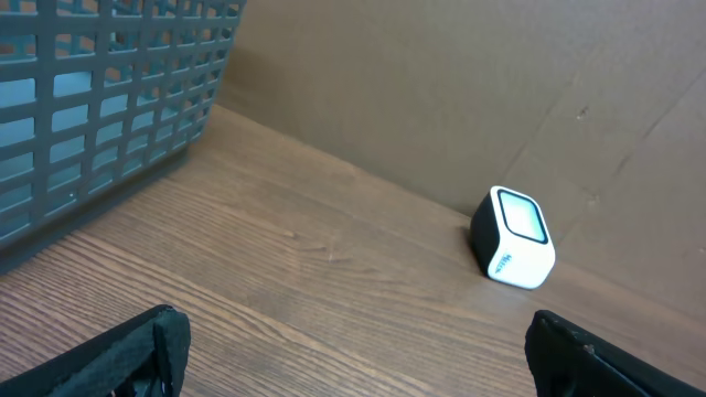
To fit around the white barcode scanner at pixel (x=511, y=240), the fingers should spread 11.9 centimetres.
